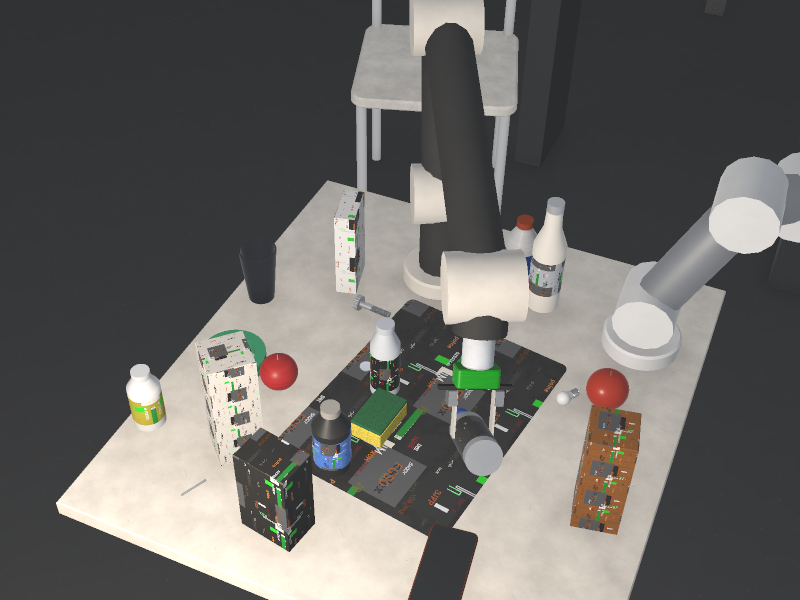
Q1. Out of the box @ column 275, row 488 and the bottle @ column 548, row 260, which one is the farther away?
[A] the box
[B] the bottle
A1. [B] the bottle

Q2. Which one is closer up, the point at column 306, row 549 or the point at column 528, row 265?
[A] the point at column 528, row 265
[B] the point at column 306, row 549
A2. [B] the point at column 306, row 549

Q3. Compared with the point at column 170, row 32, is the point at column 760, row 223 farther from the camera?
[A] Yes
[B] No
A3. [B] No

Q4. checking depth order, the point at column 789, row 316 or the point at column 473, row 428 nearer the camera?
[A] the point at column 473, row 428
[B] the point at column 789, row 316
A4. [A] the point at column 473, row 428

